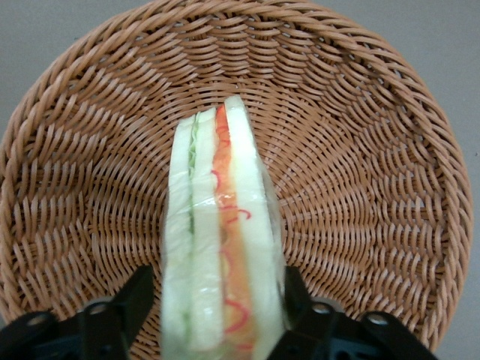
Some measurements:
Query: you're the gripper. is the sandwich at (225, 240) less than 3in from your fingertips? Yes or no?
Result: yes
